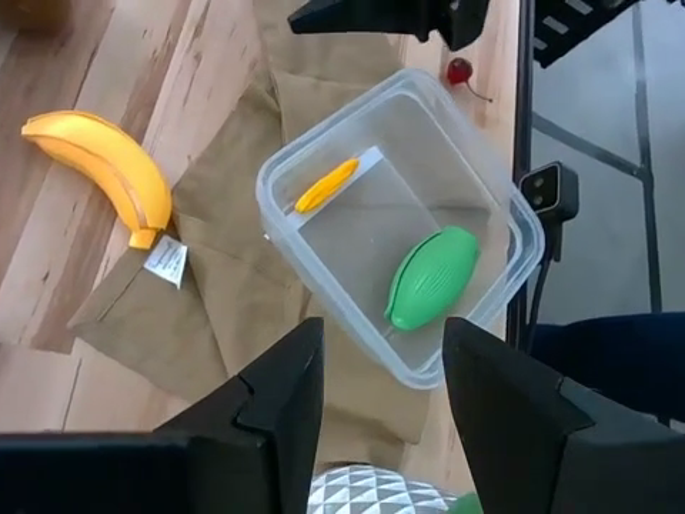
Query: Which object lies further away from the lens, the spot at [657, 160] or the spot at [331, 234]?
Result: spot at [657, 160]
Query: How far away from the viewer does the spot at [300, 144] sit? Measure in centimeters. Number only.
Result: 27.7
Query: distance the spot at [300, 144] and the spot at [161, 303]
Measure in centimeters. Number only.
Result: 13.0
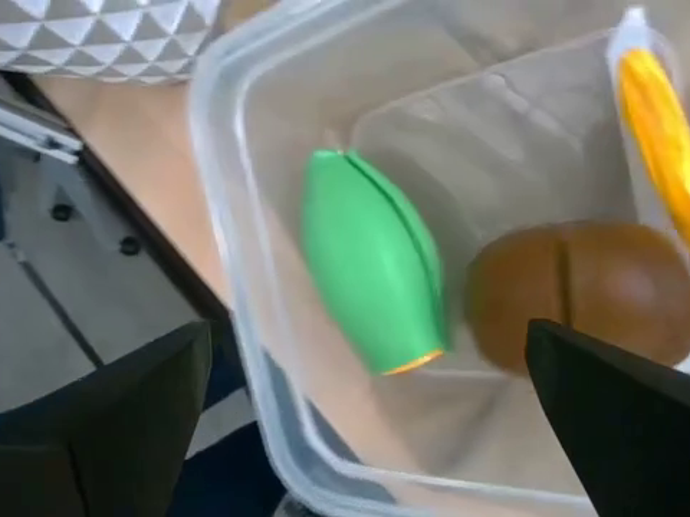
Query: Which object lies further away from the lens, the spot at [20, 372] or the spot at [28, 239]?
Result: spot at [20, 372]
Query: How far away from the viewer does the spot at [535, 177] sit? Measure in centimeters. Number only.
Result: 17.4
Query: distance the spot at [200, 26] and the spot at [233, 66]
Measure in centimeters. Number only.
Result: 7.1
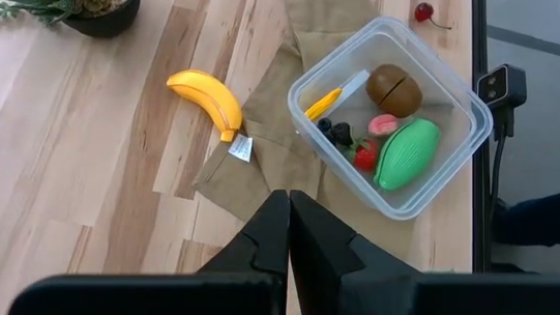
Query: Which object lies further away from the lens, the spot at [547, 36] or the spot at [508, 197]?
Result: spot at [547, 36]
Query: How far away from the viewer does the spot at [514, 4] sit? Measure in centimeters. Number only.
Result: 180.0
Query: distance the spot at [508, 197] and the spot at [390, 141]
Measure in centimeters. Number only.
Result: 139.7
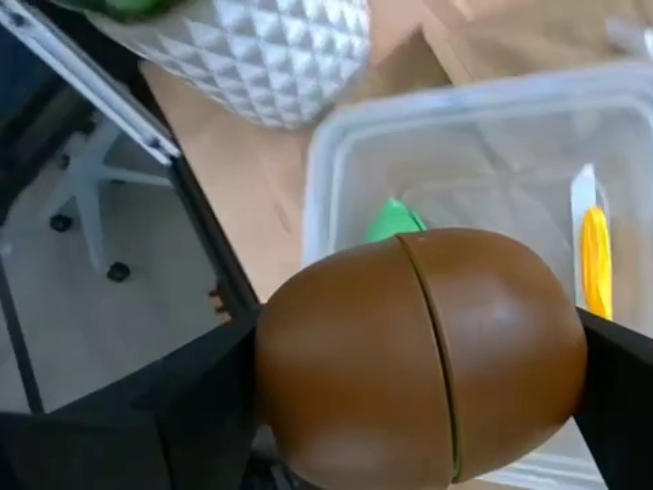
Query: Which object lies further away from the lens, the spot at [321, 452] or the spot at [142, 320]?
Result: spot at [142, 320]
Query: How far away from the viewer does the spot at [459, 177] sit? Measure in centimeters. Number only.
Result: 25.6
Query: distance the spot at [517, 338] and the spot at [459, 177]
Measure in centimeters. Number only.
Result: 19.8
